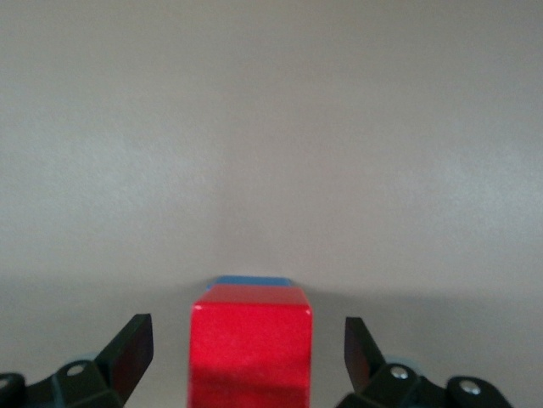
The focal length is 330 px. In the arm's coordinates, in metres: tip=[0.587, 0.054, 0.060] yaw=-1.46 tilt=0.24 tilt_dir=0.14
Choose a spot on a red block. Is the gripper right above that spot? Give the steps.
Red block: pixel (251, 354)
Spot straight below the gripper: (252, 325)
Offset right in the picture ≈ 0.001 m
Offset up in the picture ≈ -0.005 m
Picture right, in the arm's axes = (cos(yaw), sin(yaw)) = (cos(-1.46), sin(-1.46)) = (0.111, -0.994)
Picture up, in the arm's axes = (-sin(yaw), cos(yaw)) = (0.994, 0.111)
Move = offset right · picture right + offset up · picture up = 0.001 · (0.111, -0.994) + (-0.005) · (0.994, 0.111) = (-0.005, -0.002) m
Target = tip + move = (0.587, 0.054) + (-0.005, -0.002) = (0.582, 0.052) m
Length of the move = √((-0.005)² + (-0.002)²) = 0.005 m
Lined up (within 0.02 m)? 0.005 < 0.02, so yes
